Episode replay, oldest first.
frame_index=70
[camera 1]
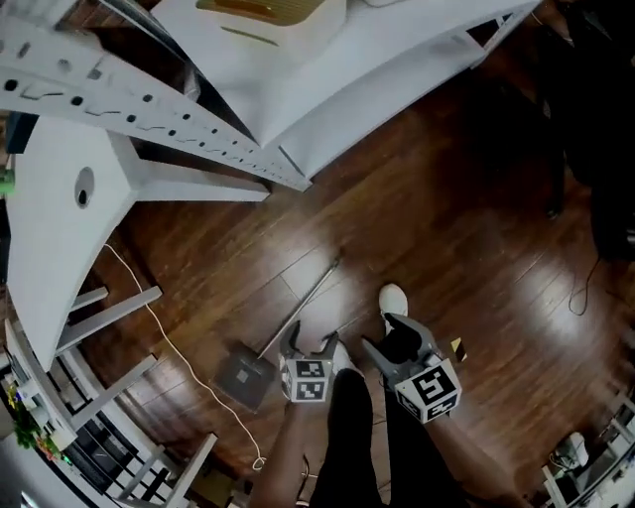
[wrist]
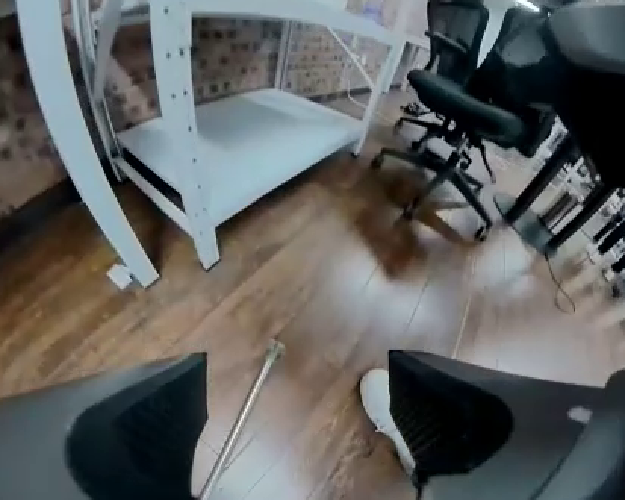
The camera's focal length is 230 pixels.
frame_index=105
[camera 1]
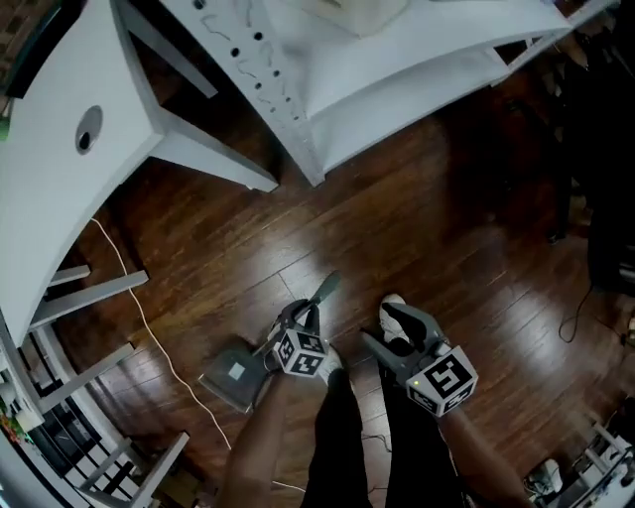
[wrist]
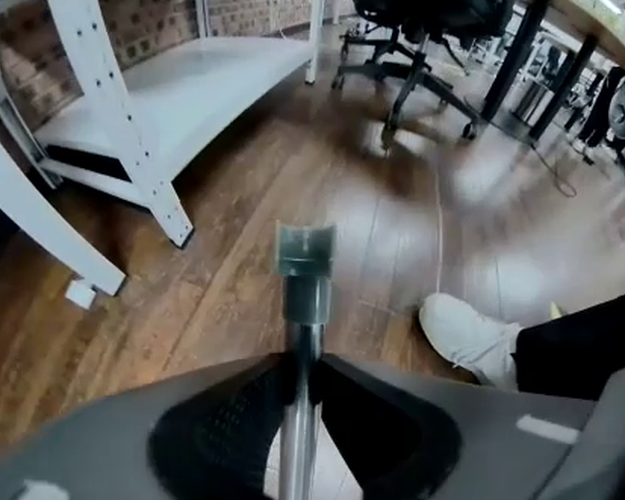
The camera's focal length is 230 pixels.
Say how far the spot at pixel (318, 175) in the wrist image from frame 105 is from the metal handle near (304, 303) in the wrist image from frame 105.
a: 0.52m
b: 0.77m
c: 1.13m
a
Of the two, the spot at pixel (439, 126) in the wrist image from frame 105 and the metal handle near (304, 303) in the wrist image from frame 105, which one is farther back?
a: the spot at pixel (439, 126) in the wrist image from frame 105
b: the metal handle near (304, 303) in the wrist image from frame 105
a
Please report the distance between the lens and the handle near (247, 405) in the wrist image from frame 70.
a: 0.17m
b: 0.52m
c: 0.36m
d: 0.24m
c
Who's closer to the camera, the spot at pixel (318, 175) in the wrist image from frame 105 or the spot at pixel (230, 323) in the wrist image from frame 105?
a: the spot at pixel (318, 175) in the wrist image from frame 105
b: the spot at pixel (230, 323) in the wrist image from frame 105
b
